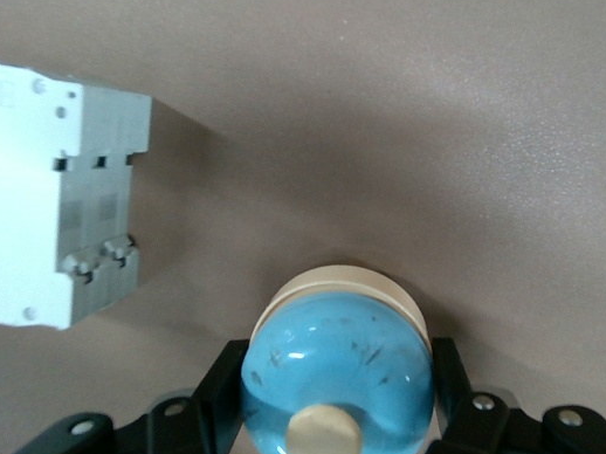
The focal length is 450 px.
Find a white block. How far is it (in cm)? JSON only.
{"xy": [67, 135], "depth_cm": 13.0}
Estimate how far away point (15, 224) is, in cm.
13.4
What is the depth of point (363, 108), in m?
0.156
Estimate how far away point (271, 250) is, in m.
0.164
